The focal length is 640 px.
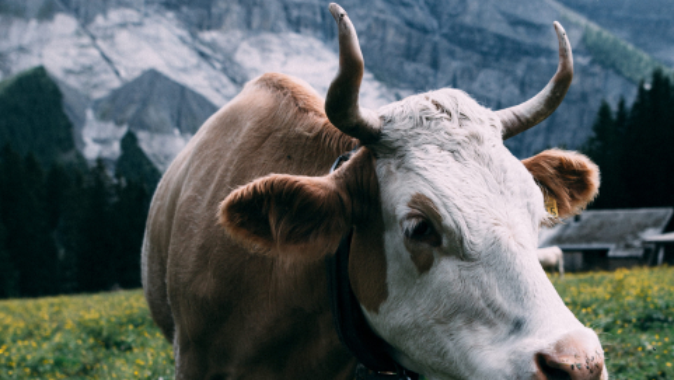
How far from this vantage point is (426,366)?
8.47 ft

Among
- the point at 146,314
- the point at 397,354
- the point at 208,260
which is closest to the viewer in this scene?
the point at 397,354

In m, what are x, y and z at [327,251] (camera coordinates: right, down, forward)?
(-0.03, 0.28, 2.86)

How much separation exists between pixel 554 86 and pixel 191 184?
7.33 ft

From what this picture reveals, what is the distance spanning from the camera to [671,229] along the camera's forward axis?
54493mm

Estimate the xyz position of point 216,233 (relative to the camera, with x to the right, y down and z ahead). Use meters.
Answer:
(-0.62, 0.25, 3.54)

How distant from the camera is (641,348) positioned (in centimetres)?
805

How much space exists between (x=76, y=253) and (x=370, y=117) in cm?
6320

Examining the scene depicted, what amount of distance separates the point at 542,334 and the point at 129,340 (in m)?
11.4

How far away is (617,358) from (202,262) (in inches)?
250

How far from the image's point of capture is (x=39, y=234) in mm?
60836

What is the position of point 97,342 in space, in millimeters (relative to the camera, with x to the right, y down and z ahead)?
(-4504, 2969, 12754)

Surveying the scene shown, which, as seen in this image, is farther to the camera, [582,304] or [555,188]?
[582,304]

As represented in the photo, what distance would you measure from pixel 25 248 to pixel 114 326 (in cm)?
5122

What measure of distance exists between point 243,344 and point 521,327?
1.61 metres

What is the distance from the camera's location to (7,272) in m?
57.0

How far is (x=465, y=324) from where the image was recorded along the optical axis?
237cm

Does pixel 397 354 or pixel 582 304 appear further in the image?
pixel 582 304

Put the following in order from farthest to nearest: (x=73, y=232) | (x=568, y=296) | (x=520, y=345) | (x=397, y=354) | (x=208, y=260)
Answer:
1. (x=73, y=232)
2. (x=568, y=296)
3. (x=208, y=260)
4. (x=397, y=354)
5. (x=520, y=345)

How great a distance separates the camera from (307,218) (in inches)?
110

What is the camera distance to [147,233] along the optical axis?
515 centimetres

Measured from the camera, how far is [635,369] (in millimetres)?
7342

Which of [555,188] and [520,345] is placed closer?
[520,345]
